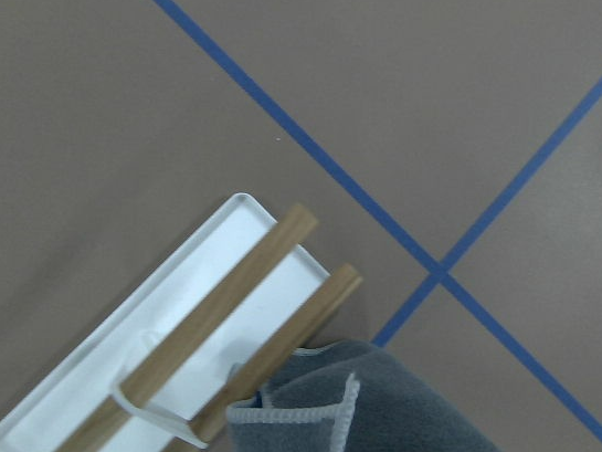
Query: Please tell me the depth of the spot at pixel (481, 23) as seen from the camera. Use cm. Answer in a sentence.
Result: Measured from the camera, the spot at pixel (481, 23) is 40.9 cm away.
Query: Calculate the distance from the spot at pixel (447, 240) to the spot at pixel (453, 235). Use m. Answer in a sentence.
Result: The real-world distance between the spot at pixel (447, 240) and the spot at pixel (453, 235) is approximately 0.006 m.
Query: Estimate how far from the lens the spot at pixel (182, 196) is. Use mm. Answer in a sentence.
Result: From where the picture was taken, the spot at pixel (182, 196) is about 369 mm away.
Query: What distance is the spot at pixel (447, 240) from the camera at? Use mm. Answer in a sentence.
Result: In this image, the depth of the spot at pixel (447, 240) is roughly 398 mm.
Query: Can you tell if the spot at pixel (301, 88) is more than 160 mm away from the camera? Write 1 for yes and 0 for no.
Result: 1
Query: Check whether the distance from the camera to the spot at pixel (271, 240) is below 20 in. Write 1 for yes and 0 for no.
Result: 1
